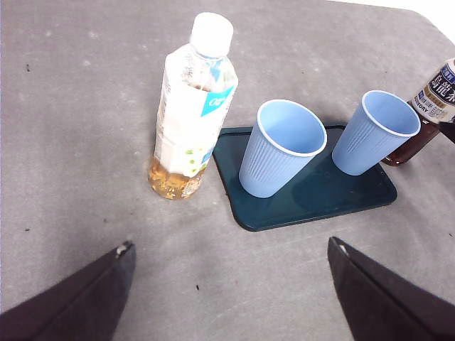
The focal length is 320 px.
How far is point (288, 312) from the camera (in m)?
0.348
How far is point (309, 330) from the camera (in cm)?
34.2
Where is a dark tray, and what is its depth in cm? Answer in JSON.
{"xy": [321, 192], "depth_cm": 45.2}
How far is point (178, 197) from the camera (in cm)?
37.9
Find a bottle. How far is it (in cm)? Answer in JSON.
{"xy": [200, 78], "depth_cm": 25.4}
